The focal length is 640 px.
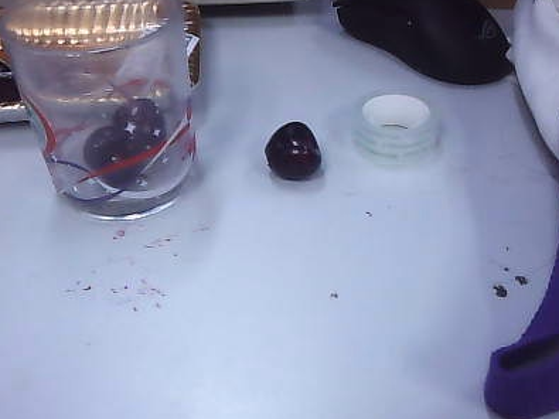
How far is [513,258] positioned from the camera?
286mm

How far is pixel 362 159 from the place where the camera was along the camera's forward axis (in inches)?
13.63

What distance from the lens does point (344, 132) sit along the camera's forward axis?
36.6cm

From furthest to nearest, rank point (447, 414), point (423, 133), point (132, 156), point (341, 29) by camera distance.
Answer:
point (341, 29), point (423, 133), point (132, 156), point (447, 414)

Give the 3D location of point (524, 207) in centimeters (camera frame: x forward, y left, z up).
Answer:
(31.2, -11.7, 0.1)

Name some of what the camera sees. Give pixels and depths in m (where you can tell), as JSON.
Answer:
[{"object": "white table", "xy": [275, 375], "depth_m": 0.242}, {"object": "glass", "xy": [98, 91]}, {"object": "small white ring-shaped cap", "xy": [398, 126]}, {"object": "black mouse", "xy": [426, 27], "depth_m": 0.404}, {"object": "cherry", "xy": [292, 150], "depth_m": 0.322}]

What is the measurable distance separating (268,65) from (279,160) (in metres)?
0.125

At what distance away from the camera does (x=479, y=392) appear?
0.235 meters

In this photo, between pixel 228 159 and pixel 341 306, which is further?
pixel 228 159

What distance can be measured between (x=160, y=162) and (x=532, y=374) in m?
0.188

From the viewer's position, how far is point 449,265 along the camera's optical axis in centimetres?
28.4

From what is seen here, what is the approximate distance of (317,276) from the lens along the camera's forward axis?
281 mm

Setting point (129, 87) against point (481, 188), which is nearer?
point (129, 87)

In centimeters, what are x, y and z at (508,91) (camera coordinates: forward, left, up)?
(39.4, -13.8, 7.1)

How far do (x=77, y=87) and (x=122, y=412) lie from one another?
13.6 cm

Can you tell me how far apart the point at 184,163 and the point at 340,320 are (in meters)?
0.116

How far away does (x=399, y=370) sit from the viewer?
243 millimetres

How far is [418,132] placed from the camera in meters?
0.337
